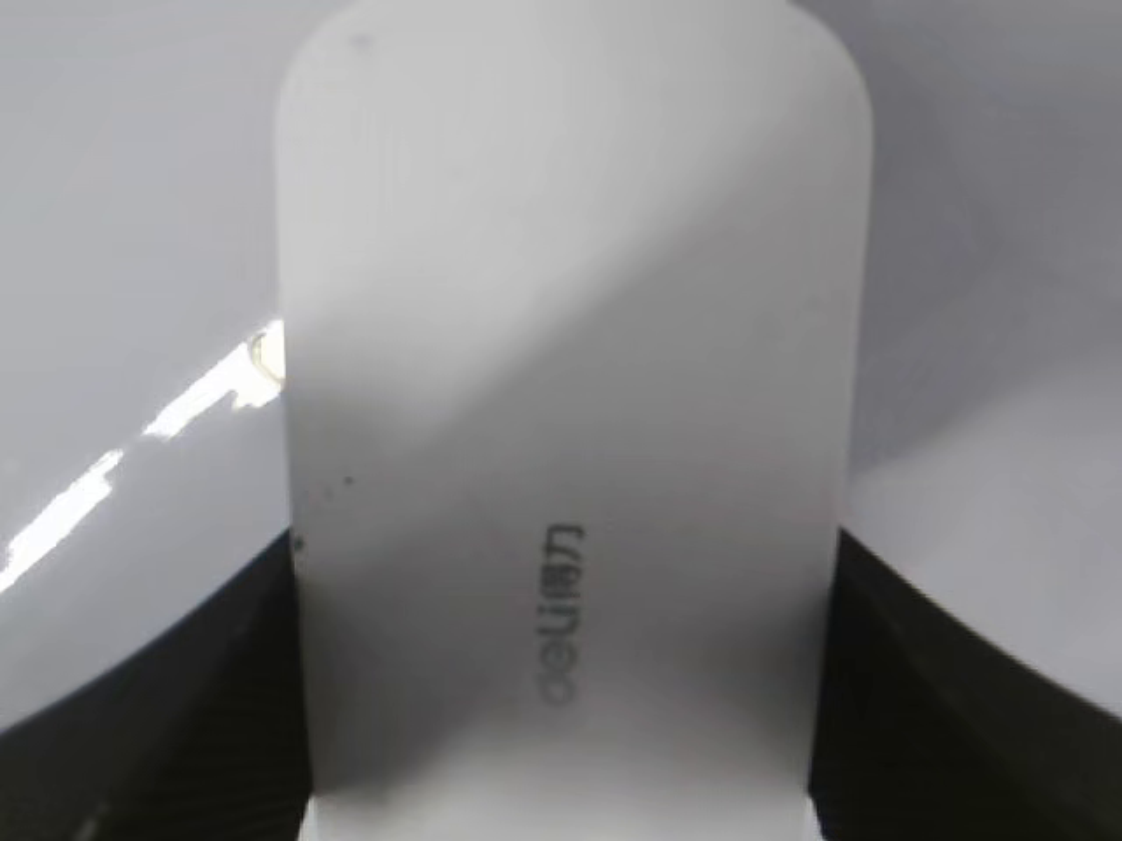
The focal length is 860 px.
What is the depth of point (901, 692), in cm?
8.0
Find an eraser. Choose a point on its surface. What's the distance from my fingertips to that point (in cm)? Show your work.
Where the fingertips would meet: pixel (556, 568), depth ≈ 12.1 cm
Eraser: pixel (572, 438), depth ≈ 9.1 cm
Ahead = object depth − fingertip depth = 9.1 − 12.1 = -3.0 cm
Right of the fingertips ≈ 0.2 cm
Down from the fingertips ≈ -2.0 cm
Straight-line distance = √(ahead² + right² + down²) = √((-3.0)² + 0.2² + (-2.0)²) = 3.6 cm
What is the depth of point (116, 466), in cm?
17.0
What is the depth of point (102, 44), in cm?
14.4
